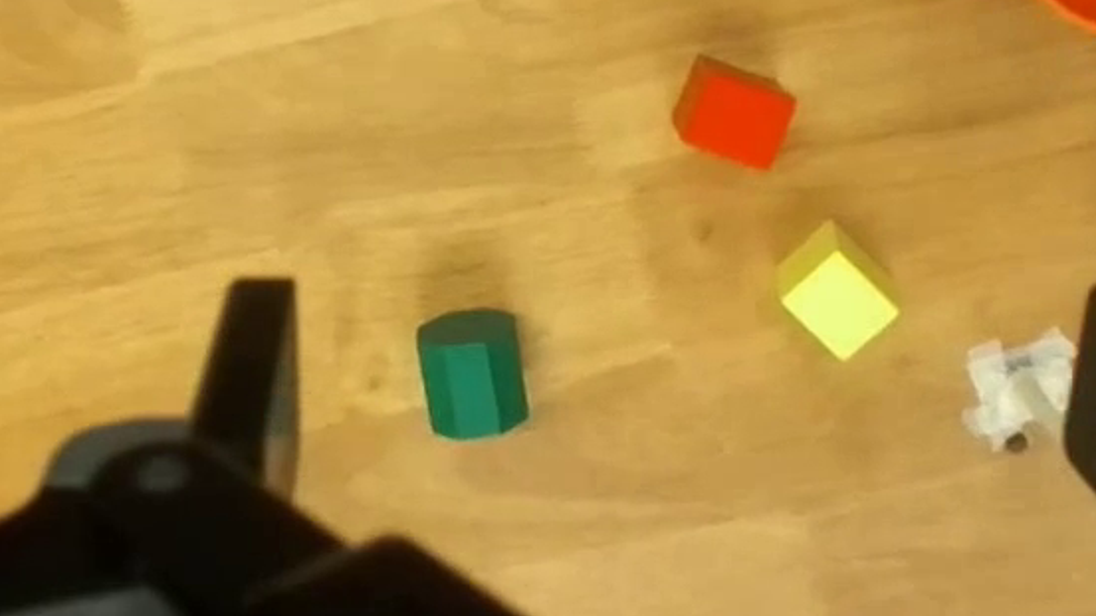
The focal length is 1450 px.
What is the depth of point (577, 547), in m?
0.585
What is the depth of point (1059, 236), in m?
0.545
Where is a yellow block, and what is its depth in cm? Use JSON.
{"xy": [833, 288], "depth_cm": 52.5}
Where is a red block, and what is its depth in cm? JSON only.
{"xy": [736, 109], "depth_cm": 50.5}
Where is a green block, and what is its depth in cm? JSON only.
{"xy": [462, 341], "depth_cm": 53.0}
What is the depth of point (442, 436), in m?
0.576
